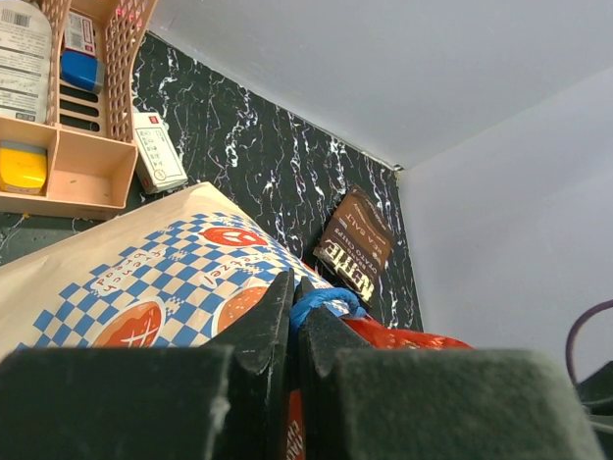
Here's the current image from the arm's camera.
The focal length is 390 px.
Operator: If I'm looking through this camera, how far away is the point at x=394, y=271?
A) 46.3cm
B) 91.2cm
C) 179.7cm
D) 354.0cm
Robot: B
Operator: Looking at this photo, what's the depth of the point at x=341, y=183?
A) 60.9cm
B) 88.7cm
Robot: B
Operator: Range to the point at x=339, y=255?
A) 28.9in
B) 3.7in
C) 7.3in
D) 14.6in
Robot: A
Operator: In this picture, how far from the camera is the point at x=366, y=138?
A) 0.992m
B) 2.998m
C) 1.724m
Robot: A
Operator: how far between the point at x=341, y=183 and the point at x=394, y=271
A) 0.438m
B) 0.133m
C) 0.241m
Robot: C
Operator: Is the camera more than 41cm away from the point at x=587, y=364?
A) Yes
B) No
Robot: A
